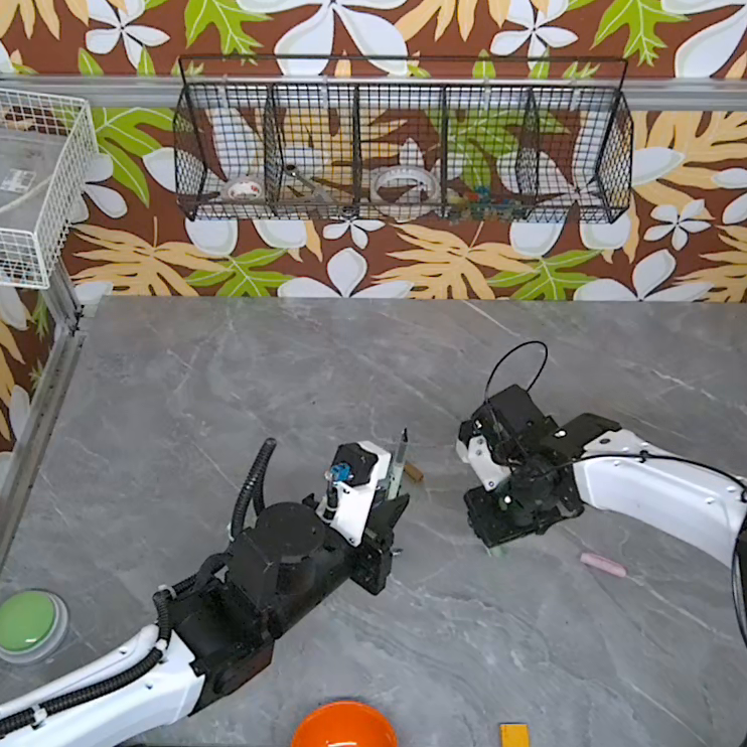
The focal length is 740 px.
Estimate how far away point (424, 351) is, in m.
1.175
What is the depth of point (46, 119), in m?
0.952
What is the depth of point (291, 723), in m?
0.825
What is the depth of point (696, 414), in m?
1.103
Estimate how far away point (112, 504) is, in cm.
99.9
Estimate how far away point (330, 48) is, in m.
0.921
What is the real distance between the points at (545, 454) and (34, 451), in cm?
78.1
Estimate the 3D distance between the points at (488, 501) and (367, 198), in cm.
42.8
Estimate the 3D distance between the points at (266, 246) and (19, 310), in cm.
38.8
